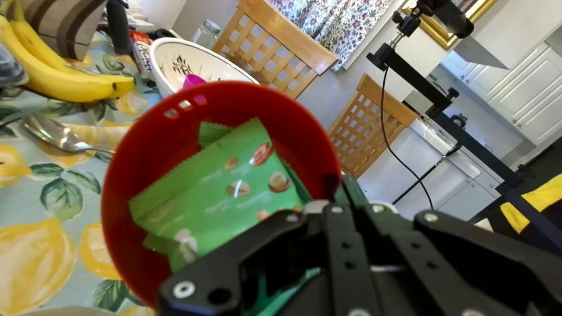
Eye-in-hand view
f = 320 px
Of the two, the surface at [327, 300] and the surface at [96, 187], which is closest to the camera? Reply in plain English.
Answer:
The surface at [327, 300] is closest.
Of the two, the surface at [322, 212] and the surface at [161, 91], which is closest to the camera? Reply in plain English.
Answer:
The surface at [322, 212] is closest.
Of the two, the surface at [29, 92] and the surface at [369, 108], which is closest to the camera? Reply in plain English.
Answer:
The surface at [29, 92] is closest.
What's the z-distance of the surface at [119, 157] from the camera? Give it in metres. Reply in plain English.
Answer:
Its depth is about 0.151 m.
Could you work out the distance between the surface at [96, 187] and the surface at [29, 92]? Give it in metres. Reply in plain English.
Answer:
Best guess: 0.149 m.
